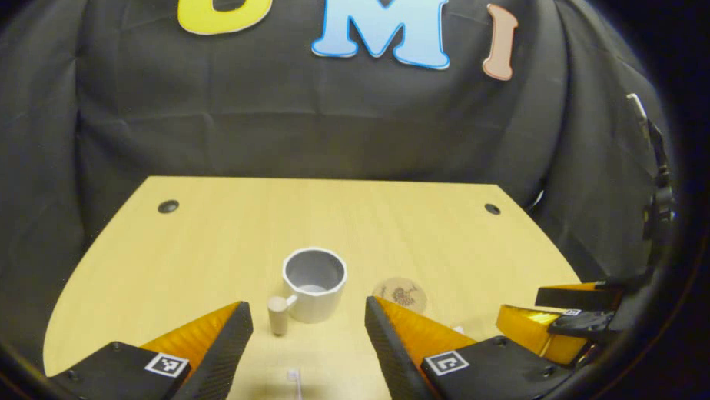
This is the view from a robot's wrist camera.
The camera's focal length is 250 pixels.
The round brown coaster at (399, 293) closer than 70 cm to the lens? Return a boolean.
true
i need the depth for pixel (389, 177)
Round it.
80 cm
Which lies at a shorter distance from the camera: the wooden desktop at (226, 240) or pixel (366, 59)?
the wooden desktop at (226, 240)
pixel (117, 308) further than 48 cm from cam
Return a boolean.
false
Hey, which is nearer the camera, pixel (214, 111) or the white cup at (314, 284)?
the white cup at (314, 284)
